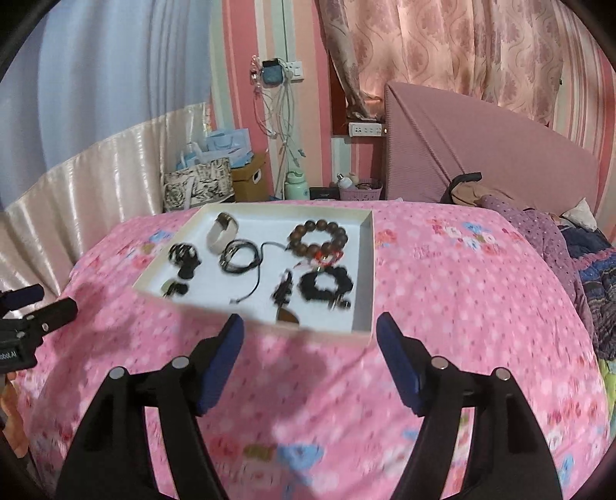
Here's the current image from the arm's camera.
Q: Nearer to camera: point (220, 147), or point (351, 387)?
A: Point (351, 387)
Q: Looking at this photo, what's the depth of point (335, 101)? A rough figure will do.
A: Approximately 865 millimeters
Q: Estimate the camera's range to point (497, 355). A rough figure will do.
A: Approximately 193 millimeters
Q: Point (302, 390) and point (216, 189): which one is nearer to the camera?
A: Point (302, 390)
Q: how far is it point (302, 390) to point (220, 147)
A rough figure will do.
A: Approximately 1015 millimeters
